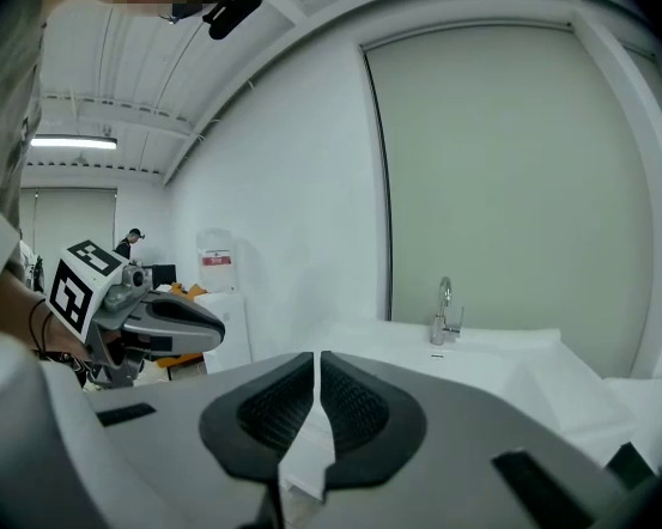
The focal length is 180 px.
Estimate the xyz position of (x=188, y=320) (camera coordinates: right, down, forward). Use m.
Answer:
(-0.170, 0.068, 0.175)

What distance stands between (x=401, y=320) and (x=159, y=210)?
14.265 ft

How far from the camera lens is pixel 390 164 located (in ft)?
2.792

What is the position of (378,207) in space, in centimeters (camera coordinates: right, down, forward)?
(21.7, -25.4, 78.7)

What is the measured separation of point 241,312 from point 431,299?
4.067 feet

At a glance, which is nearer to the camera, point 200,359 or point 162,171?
point 200,359

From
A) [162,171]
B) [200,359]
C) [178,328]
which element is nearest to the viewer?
[178,328]

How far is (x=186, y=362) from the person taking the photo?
4.807 feet

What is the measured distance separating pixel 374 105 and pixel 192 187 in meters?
2.400

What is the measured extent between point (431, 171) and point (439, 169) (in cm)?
4.1

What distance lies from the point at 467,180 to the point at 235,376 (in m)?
0.993

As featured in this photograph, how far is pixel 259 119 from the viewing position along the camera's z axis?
114.4 cm

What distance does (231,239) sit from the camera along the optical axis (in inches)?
48.43

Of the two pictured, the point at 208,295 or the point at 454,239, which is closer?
the point at 454,239

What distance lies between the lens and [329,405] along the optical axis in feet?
0.289

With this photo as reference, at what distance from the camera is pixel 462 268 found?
721mm

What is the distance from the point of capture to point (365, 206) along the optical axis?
2.548 feet

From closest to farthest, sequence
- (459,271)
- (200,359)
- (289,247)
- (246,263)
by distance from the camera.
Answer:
(459,271)
(289,247)
(246,263)
(200,359)

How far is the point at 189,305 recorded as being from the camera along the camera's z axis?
18.2 centimetres

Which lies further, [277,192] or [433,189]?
[277,192]

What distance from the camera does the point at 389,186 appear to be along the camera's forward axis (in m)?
0.865

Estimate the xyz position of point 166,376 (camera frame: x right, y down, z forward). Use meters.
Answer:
(-1.614, 1.138, 1.219)

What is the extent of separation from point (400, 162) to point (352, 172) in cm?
26.8
